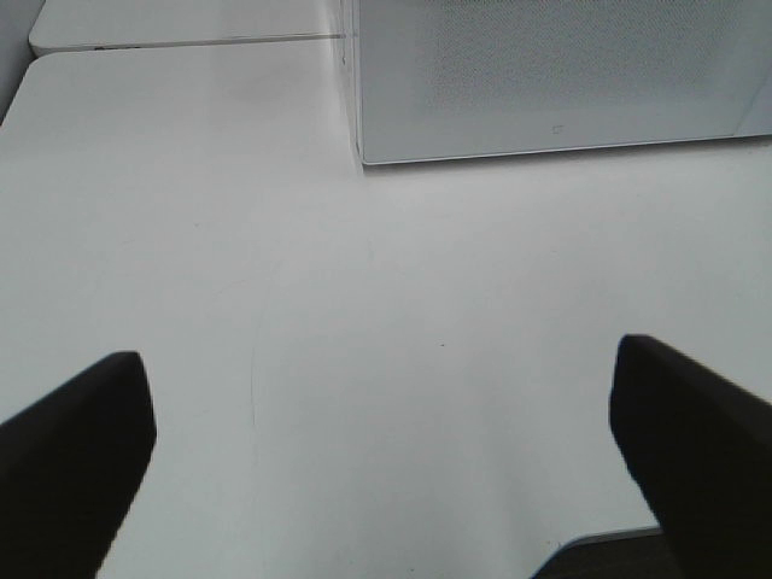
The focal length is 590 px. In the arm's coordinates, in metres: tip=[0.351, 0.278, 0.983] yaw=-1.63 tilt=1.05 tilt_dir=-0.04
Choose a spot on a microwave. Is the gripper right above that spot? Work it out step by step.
Microwave: pixel (451, 79)
Going straight down, the gripper lands: below the image
Gap right in the image ~ 0.055 m
Gap up in the image ~ 0.373 m
Image right, in the arm's axes = (cos(yaw), sin(yaw)) = (cos(-1.63), sin(-1.63)) = (-0.059, -0.998)
Image up, in the arm's axes = (-sin(yaw), cos(yaw)) = (0.998, -0.059)
Move = gap right * image right + gap up * image up = 0.055 * (-0.059, -0.998) + 0.373 * (0.998, -0.059) = (0.369, -0.077) m
Target = tip + move = (0.351, 0.278) + (0.369, -0.077) = (0.720, 0.201) m
Length of the move = sqrt(0.369**2 + (-0.077)**2) = 0.377 m
Lined up (within 0.02 m)? 0.377 >= 0.02, so no
